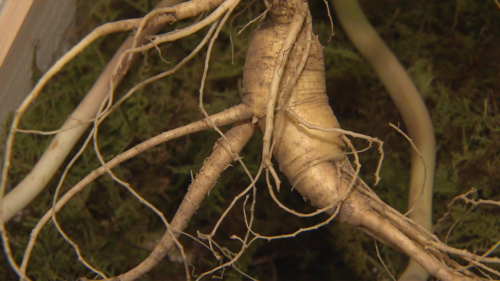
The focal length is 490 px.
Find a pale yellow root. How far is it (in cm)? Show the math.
Location: (129, 154)
Opposite edges: (21, 262), (243, 104)
Size in pixels = √((243 − 21)² + (262 − 104)²) = 272 px
Real size ≈ 9.5 cm
Depth = focal length × real size ÷ size in pixels = 490 × 9.5 ÷ 272 = 17.1 cm
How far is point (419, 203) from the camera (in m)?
0.213
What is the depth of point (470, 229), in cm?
22.1
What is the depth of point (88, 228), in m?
0.229
